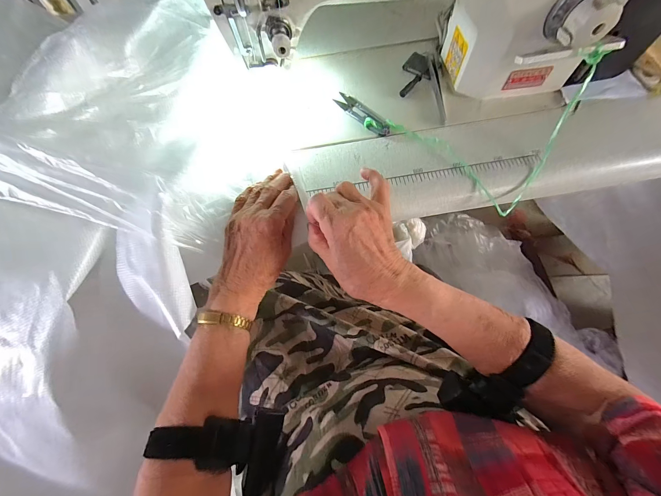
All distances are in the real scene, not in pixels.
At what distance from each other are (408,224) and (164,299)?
0.394 metres

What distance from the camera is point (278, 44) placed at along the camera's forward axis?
272 mm

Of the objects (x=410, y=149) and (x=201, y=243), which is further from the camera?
(x=410, y=149)

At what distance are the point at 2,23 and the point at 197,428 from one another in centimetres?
67.9

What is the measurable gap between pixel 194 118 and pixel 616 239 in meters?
0.775

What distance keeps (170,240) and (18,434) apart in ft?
1.014

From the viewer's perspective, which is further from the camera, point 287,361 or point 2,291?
point 287,361

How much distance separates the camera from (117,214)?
282 millimetres

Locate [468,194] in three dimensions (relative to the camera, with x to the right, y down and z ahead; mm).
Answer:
(167, -65, 354)

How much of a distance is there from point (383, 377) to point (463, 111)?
0.356 meters

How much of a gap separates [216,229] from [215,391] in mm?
166

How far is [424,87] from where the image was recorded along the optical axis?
16.00 inches

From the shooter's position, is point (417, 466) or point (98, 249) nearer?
point (417, 466)

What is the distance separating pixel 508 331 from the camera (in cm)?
25.7

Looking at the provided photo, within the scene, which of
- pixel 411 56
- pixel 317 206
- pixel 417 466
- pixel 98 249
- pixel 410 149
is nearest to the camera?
pixel 417 466

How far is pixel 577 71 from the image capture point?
36.8cm

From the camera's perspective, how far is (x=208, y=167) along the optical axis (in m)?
0.340

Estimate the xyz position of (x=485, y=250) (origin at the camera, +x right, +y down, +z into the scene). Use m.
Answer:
(0.412, 0.008, 0.775)

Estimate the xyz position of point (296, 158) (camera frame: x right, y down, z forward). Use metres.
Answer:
(-0.043, -0.114, 0.373)

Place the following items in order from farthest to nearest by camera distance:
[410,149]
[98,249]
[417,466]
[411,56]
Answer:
[411,56]
[410,149]
[98,249]
[417,466]

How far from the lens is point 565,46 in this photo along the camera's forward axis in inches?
12.19

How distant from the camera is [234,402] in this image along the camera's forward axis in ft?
0.880

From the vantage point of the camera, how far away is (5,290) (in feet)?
0.932
